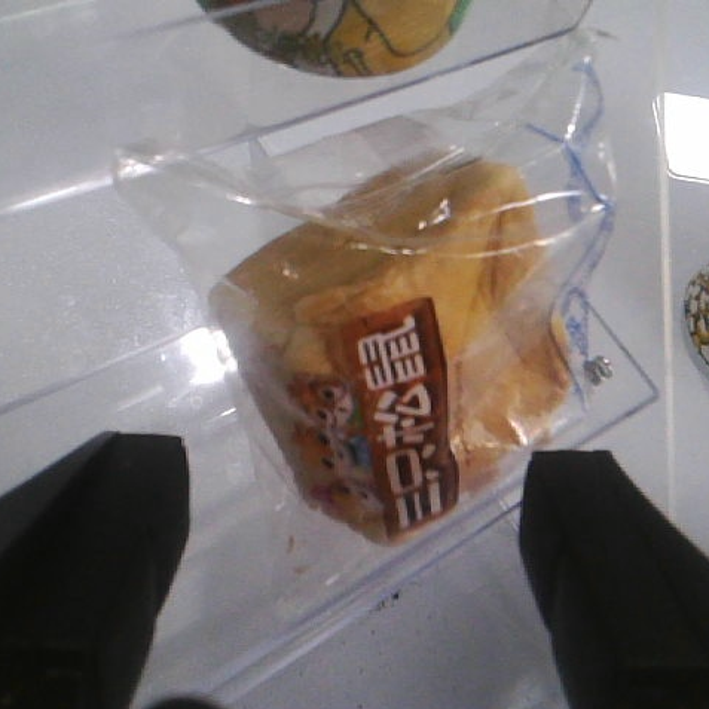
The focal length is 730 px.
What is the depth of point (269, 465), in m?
0.308
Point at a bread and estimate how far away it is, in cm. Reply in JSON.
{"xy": [394, 338], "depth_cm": 13.7}
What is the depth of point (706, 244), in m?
0.410
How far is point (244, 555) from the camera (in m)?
0.290
